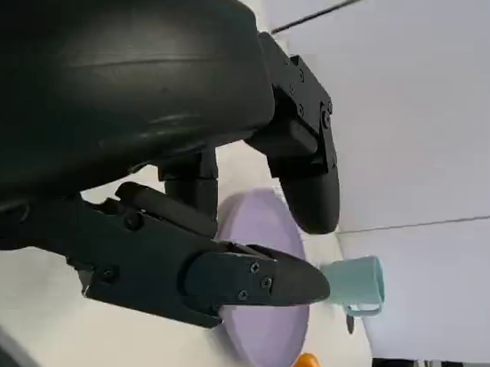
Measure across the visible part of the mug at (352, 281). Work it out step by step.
True span ≈ 10.3 cm
Endpoints: (349, 259), (358, 317)
Span in the image = √((358 - 349)² + (317 - 259)²) = 59 px
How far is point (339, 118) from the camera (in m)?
0.595
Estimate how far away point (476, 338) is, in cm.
72.4
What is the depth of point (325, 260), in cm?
62.8
